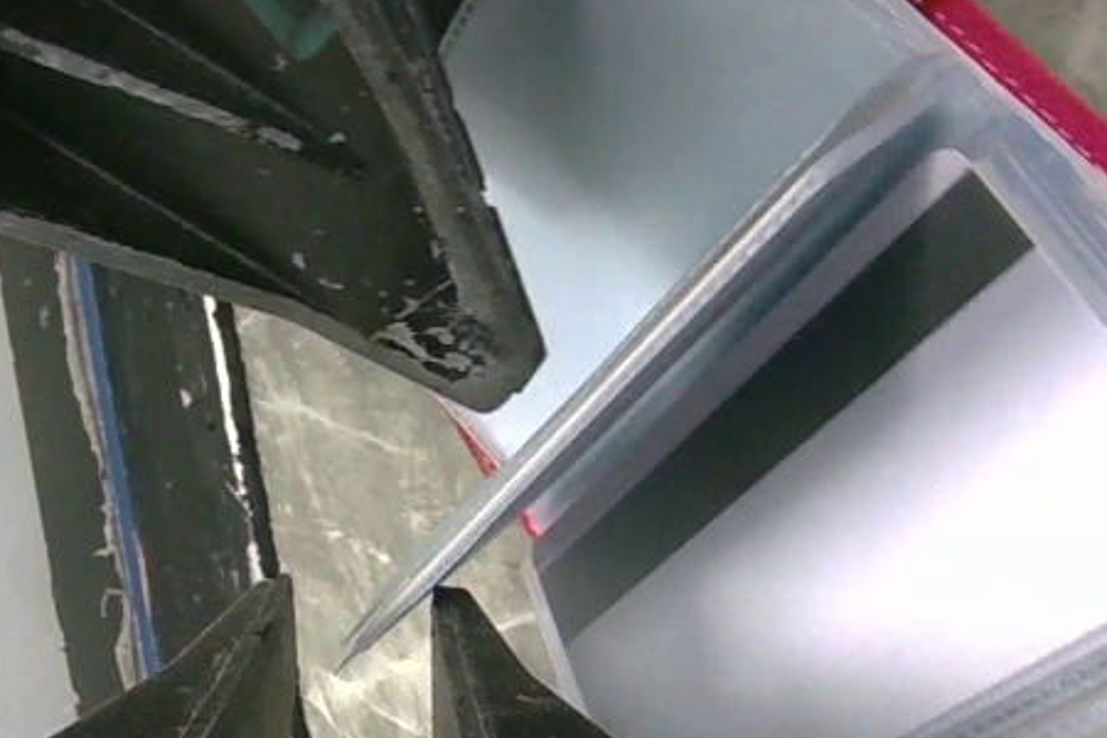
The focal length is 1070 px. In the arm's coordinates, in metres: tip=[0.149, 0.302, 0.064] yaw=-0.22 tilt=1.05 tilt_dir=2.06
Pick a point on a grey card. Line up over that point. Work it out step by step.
Grey card: pixel (913, 456)
Spot straight below the gripper: (525, 569)
Error right in the image ~ 0.062 m
Error up in the image ~ 0.025 m
Image right, in the arm's axes = (cos(yaw), sin(yaw)) = (cos(-0.22), sin(-0.22)) = (0.976, -0.218)
Image up, in the arm's axes = (-sin(yaw), cos(yaw)) = (0.218, 0.976)
Move = error right * image right + error up * image up = 0.062 * (0.976, -0.218) + 0.025 * (0.218, 0.976) = (0.066, 0.011) m
New position = tip + move = (0.149, 0.302) + (0.066, 0.011) = (0.215, 0.313) m
Length of the move = sqrt(0.066**2 + 0.011**2) = 0.067 m
Lined up before the move (within 0.02 m)? 0.067 >= 0.02, so no
